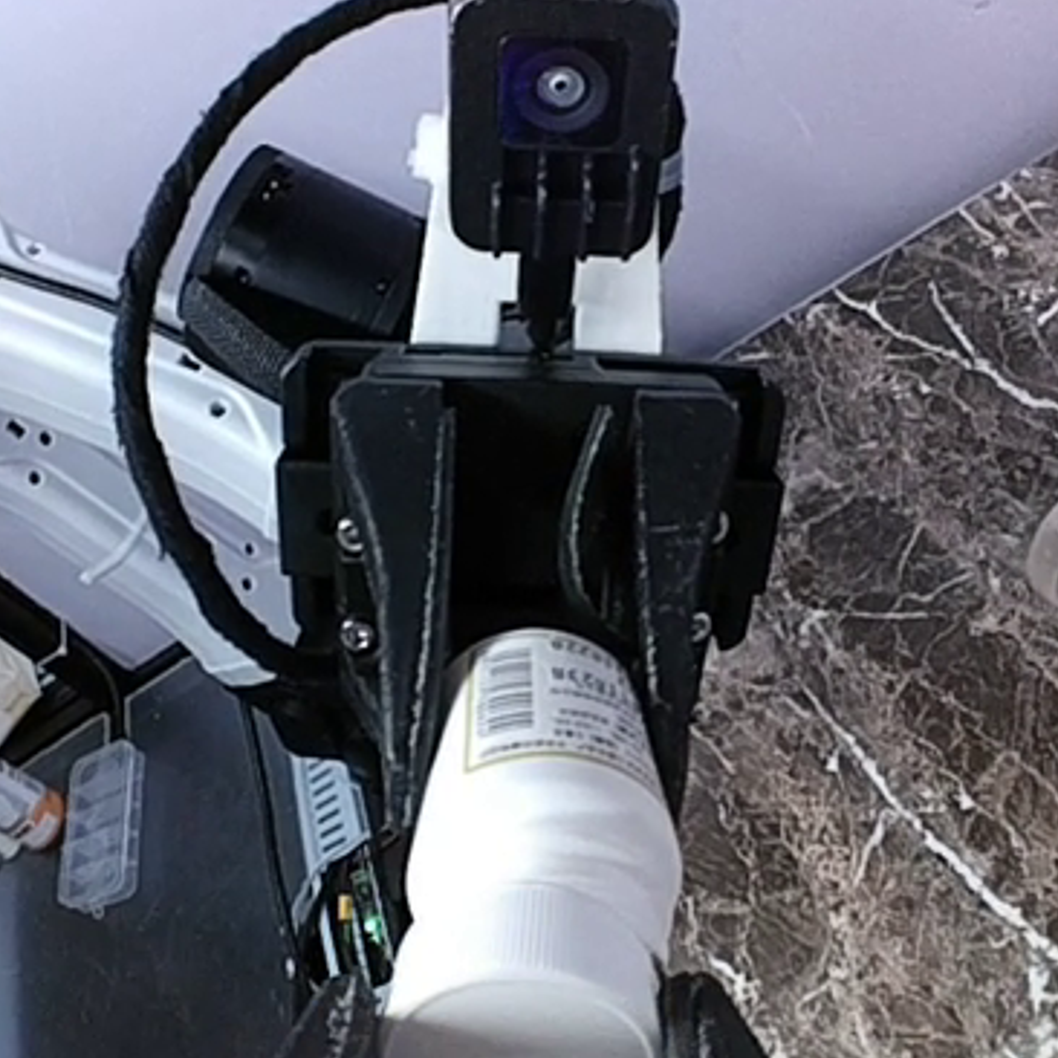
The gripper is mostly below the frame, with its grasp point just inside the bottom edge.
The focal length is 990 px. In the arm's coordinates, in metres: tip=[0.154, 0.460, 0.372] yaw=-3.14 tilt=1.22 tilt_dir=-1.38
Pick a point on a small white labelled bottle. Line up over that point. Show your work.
Small white labelled bottle: pixel (521, 1018)
Spot straight below the gripper: (520, 1018)
Gap right in the image ~ 0.006 m
Gap up in the image ~ -0.002 m
Image right, in the arm's axes = (cos(yaw), sin(yaw)) = (cos(-3.14), sin(-3.14)) = (-1.000, -0.002)
Image up, in the arm's axes = (-sin(yaw), cos(yaw)) = (0.002, -1.000)
Move = gap right * image right + gap up * image up = 0.006 * (-1.000, -0.002) + (-0.002) * (0.002, -1.000) = (-0.006, 0.002) m
Target = tip + move = (0.154, 0.460) + (-0.006, 0.002) = (0.148, 0.462) m
Length of the move = sqrt((-0.006)**2 + 0.002**2) = 0.006 m
Lined up to begin with (within 0.02 m)? 0.006 < 0.02, so yes
